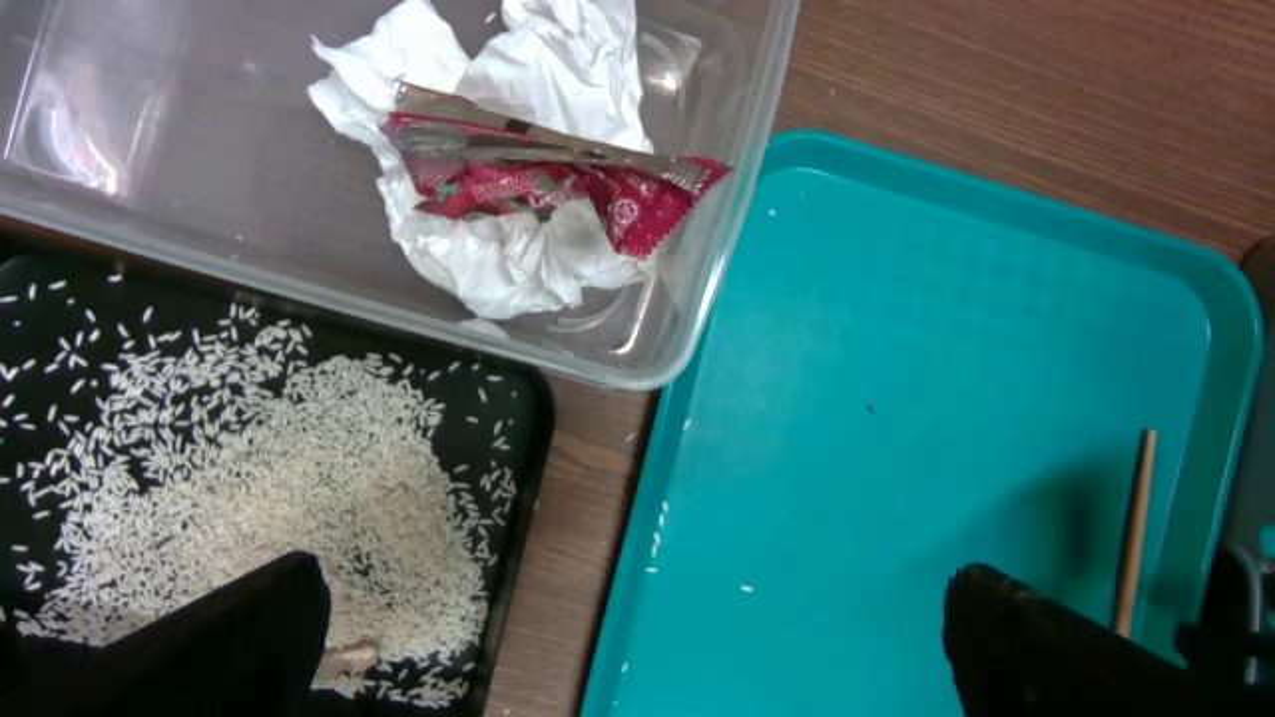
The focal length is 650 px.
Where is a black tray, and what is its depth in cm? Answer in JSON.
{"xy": [188, 297], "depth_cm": 29.4}
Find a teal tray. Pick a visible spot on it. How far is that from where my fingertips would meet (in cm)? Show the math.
Where the fingertips would meet: pixel (633, 589), depth ≈ 9.5 cm
Teal tray: pixel (963, 329), depth ≈ 33.6 cm
Ahead = object depth - fingertip depth = 33.6 - 9.5 = 24.1 cm
Right of the fingertips ≈ 17.0 cm
Down from the fingertips ≈ -5.0 cm
Straight-line distance = √(ahead² + right² + down²) = √(24.1² + 17.0² + (-5.0)²) = 29.9 cm
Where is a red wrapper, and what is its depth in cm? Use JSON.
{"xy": [489, 170], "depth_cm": 25.7}
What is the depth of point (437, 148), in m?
0.247
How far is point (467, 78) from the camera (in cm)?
26.4
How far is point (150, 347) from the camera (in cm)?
29.3
